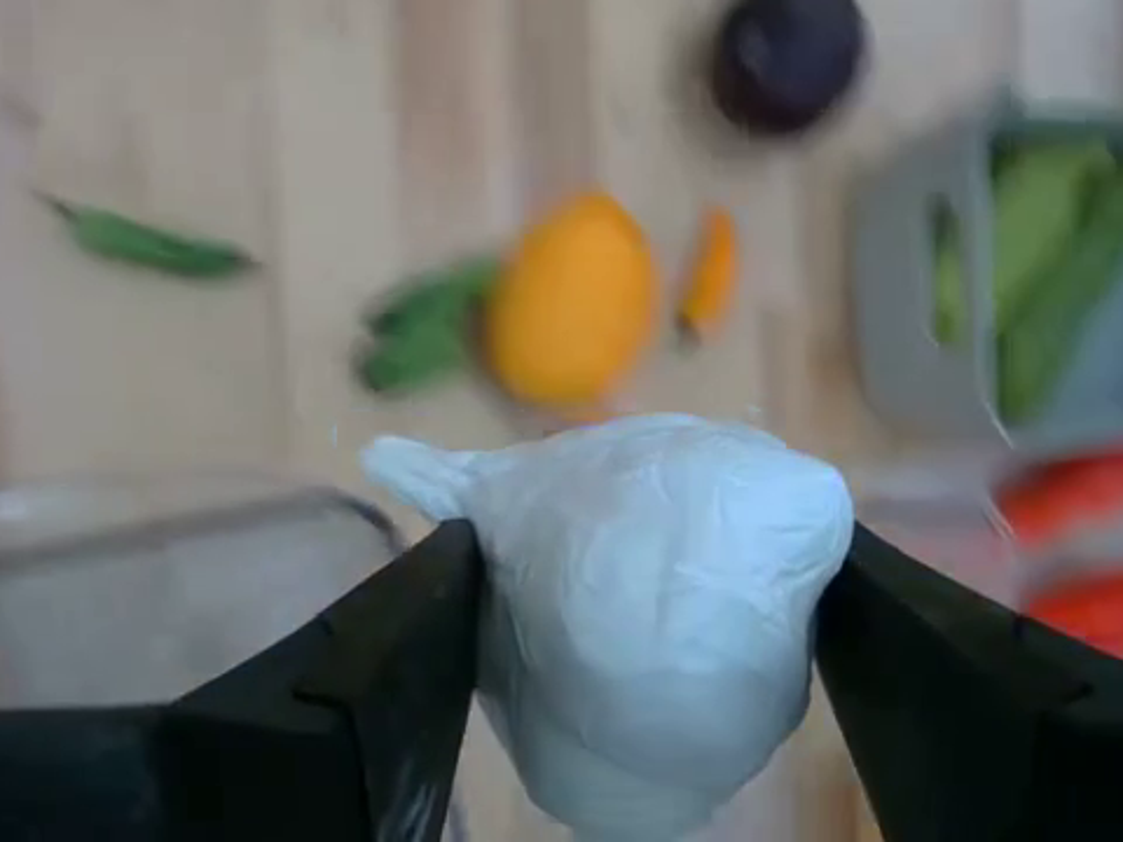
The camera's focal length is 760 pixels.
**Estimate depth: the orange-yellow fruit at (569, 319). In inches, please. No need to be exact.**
The camera is 10 in from the orange-yellow fruit at (569, 319).

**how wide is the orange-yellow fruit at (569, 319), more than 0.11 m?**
No.

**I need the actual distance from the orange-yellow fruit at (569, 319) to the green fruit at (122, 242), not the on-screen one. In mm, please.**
Around 150 mm.

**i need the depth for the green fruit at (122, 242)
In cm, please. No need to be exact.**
That's 25 cm.

